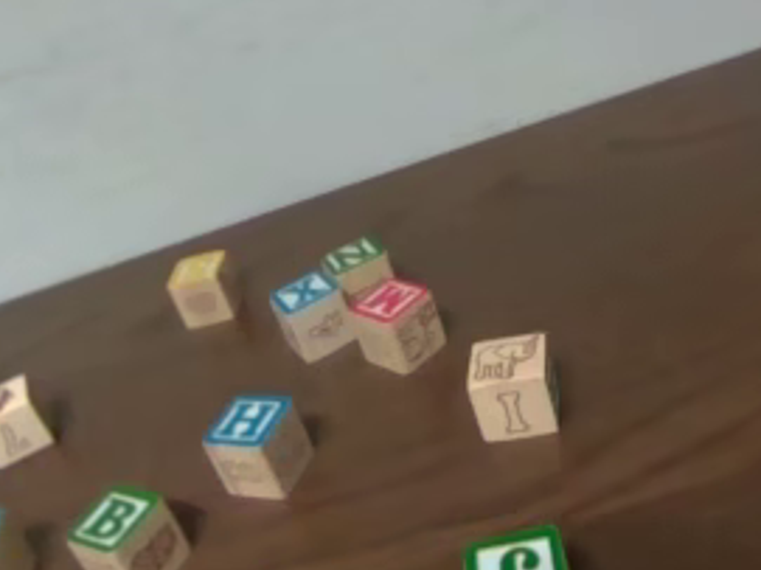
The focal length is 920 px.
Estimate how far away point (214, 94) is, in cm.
59.1
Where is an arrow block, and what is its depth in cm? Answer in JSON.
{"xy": [509, 360], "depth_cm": 35.7}
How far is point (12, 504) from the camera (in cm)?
43.2
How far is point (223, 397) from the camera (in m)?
0.454
